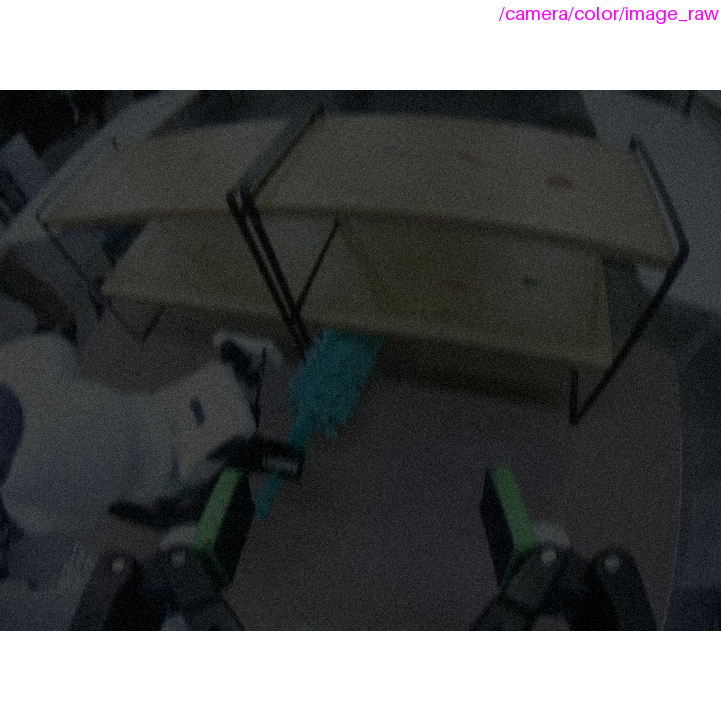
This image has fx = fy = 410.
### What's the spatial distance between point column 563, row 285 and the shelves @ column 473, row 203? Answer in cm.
They're about 23.7 cm apart.

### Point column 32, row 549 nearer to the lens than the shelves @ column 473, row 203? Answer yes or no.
No

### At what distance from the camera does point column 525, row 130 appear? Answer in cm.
38.3 cm.

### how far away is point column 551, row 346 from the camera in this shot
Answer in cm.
Somewhere near 44.1 cm.

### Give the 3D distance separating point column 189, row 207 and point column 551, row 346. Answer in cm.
It's about 43.4 cm.

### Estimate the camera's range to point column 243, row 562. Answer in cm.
I'd estimate 52.3 cm.

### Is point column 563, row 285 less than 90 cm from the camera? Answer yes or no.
Yes

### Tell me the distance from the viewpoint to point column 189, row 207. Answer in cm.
Its depth is about 38.6 cm.

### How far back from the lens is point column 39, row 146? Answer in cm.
I'd estimate 311.9 cm.

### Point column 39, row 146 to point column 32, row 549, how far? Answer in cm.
Around 439.1 cm.

